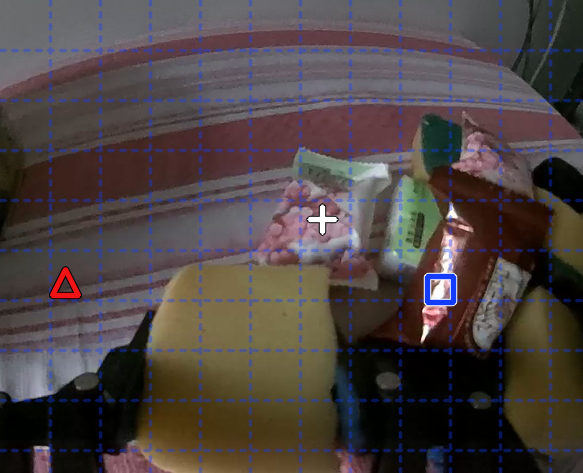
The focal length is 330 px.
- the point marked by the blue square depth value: 10.9 centimeters.
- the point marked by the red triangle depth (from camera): 13.4 centimeters.
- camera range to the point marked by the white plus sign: 15.0 centimeters.
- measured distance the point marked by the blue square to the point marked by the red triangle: 16.8 centimeters.
